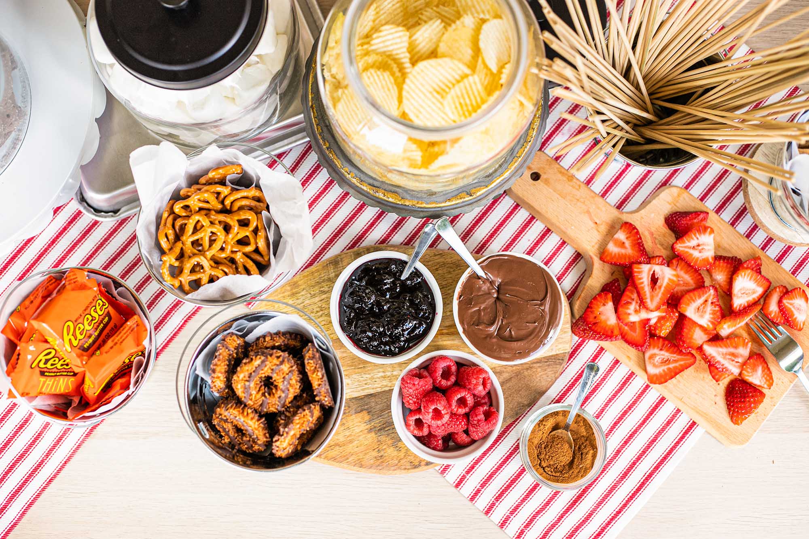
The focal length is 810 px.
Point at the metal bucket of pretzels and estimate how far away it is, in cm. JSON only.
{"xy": [218, 222], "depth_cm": 58.2}
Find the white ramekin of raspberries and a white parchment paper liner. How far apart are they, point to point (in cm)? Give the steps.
White ramekin of raspberries: at (447, 406), depth ≈ 62.1 cm
White parchment paper liner: at (186, 172), depth ≈ 59.3 cm
Difference across the image ≈ 26.2 cm
Depth difference = 62.1 - 59.3 = 2.8 cm
Distance = √(difference across the image² + depth difference²) = √(26.2² + 2.8²) = 26.3 cm
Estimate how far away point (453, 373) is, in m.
0.64
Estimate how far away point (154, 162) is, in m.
0.58
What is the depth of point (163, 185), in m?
0.58
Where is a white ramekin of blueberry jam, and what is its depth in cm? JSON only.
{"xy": [385, 307], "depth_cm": 62.7}
